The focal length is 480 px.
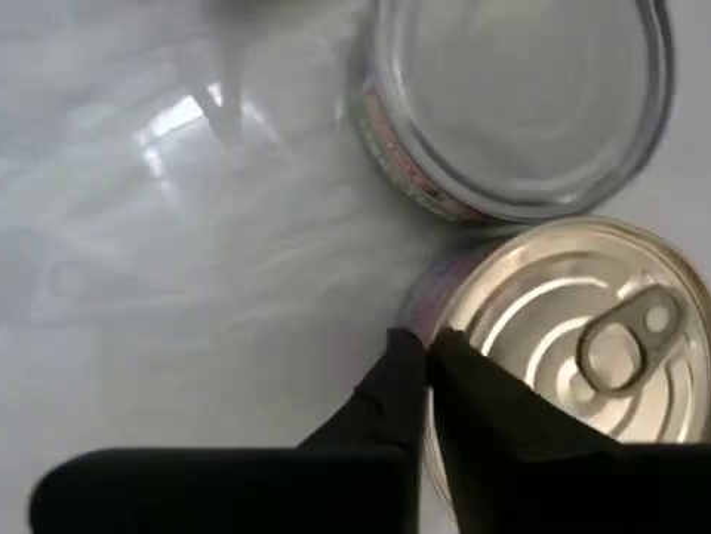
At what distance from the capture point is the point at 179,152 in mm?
136

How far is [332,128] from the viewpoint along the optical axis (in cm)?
14.3

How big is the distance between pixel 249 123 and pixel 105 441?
9.8 centimetres

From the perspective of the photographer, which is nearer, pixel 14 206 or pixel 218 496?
pixel 218 496

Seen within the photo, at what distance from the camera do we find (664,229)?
167 millimetres

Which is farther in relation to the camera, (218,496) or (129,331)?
(129,331)

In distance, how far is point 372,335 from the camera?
0.491 ft

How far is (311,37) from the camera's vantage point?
140 mm

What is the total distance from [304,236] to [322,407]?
53mm

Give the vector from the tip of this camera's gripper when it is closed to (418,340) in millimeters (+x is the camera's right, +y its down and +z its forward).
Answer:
(-3, -5, -11)

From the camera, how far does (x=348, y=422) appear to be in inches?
2.55

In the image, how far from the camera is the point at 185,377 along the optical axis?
140 millimetres

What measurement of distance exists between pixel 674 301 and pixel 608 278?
21 millimetres

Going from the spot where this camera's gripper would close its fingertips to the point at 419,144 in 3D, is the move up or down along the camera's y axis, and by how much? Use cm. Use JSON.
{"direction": "up", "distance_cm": 5.1}

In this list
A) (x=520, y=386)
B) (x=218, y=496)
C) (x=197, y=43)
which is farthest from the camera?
(x=197, y=43)

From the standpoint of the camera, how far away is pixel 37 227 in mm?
130

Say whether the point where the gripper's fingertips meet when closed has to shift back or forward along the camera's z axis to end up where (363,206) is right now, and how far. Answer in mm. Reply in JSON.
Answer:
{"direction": "forward", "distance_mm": 38}

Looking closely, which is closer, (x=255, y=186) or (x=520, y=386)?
(x=520, y=386)

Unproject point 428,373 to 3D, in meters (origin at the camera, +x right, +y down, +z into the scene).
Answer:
(0.014, 0.020, 0.089)

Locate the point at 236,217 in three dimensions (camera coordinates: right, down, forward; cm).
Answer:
(-3.4, -1.4, 14.0)

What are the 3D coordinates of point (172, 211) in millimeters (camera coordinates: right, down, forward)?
(-51, -15, 137)

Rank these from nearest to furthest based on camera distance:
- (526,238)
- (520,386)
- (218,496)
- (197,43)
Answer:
(218,496) → (520,386) → (526,238) → (197,43)

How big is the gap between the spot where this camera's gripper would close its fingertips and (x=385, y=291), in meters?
0.044

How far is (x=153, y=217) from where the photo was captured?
0.136m

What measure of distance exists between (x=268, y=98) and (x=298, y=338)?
0.232ft

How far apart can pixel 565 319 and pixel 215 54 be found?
0.118 m

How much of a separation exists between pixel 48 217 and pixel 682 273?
0.168 m
